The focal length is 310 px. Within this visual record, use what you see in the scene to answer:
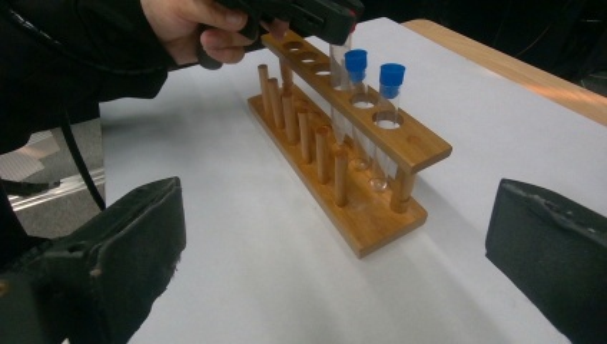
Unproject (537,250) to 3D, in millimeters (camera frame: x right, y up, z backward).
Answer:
(54, -18, -71)

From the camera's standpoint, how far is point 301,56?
30.9 cm

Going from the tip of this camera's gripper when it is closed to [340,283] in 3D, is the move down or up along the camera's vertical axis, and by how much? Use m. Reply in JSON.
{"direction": "down", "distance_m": 0.076}

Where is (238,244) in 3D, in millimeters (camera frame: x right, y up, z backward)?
(-54, -61, -259)

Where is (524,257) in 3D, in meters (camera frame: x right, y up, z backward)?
(0.053, -0.021, -0.074)

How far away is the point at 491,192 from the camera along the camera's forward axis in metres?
0.281

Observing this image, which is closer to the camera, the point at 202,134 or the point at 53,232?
the point at 202,134

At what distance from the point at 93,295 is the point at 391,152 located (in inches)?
7.15

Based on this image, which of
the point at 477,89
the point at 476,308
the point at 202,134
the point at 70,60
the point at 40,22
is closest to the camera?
the point at 476,308

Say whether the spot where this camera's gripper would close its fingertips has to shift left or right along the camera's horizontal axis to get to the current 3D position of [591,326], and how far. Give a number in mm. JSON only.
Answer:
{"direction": "right", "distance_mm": 48}

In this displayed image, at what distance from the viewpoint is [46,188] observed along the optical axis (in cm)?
121.9

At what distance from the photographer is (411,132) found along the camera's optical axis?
214 mm

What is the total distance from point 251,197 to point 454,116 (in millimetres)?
252

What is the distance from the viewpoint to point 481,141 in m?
0.330

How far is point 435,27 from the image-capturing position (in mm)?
589

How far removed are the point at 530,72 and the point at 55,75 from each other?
0.598 m

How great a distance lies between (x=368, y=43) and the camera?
0.509m

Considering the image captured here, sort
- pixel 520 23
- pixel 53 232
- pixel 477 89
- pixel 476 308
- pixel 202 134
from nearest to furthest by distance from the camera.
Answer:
pixel 476 308, pixel 202 134, pixel 477 89, pixel 53 232, pixel 520 23

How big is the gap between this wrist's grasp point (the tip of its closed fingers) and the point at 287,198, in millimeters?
181

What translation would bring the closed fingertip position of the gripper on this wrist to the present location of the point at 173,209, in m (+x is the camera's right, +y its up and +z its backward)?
(-0.042, -0.003, 0.033)

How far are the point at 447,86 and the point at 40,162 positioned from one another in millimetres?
1629

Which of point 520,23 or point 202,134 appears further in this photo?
point 520,23

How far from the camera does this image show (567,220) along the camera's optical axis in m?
0.064

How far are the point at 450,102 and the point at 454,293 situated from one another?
0.247 meters

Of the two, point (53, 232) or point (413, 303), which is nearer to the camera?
point (413, 303)

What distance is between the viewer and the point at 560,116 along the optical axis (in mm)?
351

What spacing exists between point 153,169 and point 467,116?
1.169 ft
